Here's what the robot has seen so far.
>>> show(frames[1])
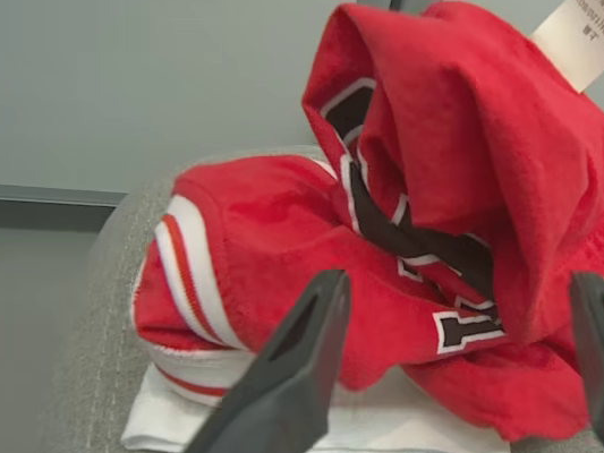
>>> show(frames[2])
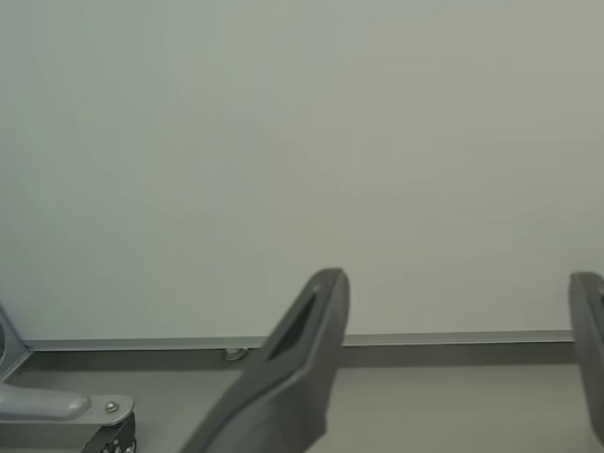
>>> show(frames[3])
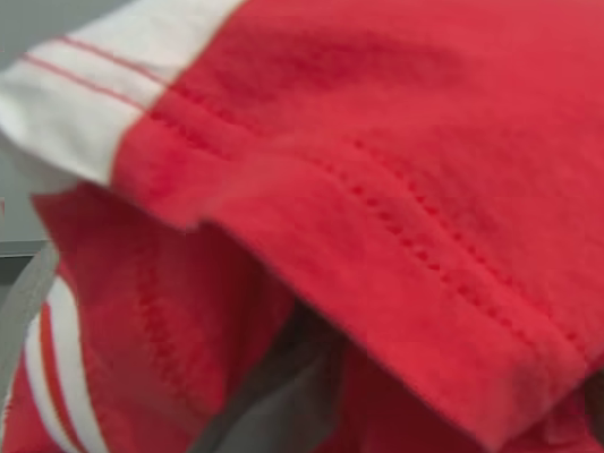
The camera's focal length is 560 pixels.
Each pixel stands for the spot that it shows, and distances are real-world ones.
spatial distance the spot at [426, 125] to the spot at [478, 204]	13 millimetres
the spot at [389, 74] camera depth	81 millimetres
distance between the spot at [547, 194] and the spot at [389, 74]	29 millimetres
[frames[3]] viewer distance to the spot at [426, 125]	73 millimetres
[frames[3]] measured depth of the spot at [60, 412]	136 millimetres
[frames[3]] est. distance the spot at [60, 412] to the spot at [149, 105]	84 millimetres
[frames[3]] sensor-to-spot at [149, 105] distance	84 millimetres
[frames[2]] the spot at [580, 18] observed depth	503 millimetres
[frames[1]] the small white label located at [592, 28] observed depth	159 millimetres
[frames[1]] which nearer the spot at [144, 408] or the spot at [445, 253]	the spot at [445, 253]
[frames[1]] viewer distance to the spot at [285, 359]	89 millimetres
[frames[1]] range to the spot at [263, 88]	592 millimetres
